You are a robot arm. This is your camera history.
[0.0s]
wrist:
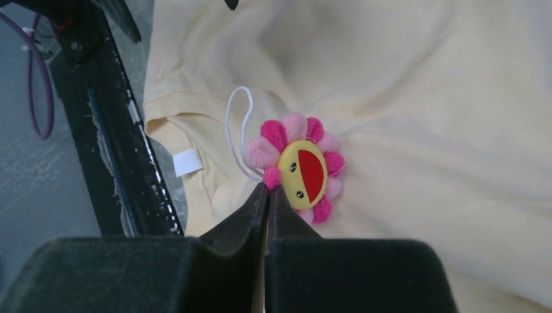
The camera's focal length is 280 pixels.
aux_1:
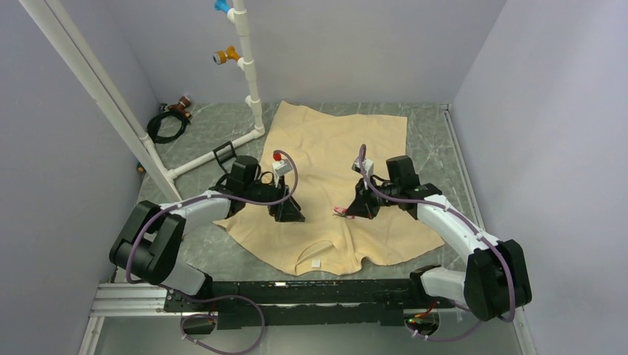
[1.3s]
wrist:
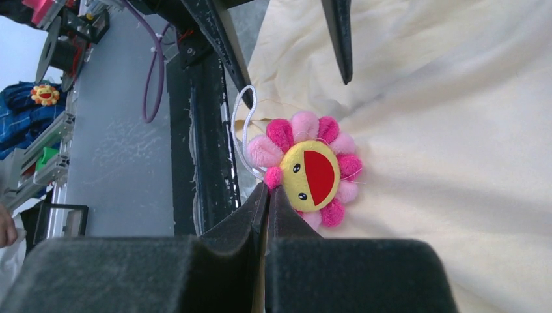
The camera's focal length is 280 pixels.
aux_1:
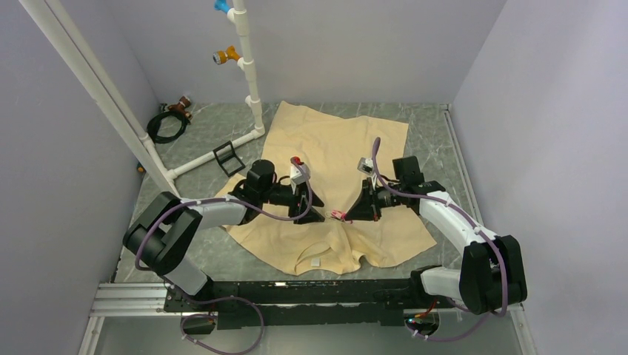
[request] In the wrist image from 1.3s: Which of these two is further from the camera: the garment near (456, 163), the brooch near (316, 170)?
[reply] the garment
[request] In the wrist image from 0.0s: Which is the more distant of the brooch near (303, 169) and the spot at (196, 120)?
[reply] the spot at (196, 120)
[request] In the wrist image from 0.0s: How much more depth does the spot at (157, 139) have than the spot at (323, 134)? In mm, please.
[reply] approx. 150 millimeters
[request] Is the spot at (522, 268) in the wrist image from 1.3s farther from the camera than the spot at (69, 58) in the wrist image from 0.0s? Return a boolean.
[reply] false
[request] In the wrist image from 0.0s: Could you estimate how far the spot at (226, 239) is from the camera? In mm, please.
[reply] approx. 76 millimeters
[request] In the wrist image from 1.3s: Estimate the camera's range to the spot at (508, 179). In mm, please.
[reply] approx. 197 millimeters
